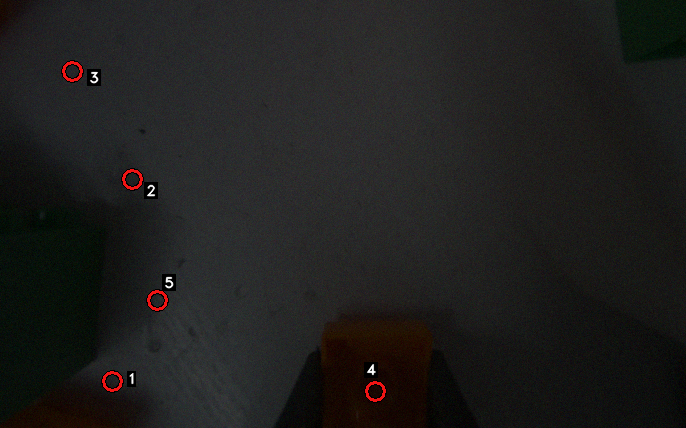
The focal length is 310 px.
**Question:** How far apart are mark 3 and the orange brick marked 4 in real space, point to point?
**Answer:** Just about 12.2 cm.

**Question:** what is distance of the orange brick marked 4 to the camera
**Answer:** It's 8.4 cm away.

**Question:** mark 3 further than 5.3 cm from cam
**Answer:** yes

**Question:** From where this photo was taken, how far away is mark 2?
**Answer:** Maybe 9.8 cm.

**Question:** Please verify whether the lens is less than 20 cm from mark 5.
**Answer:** yes

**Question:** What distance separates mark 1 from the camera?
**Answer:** The camera is 10.2 cm from mark 1.

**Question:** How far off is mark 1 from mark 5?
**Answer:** roughly 2.5 cm

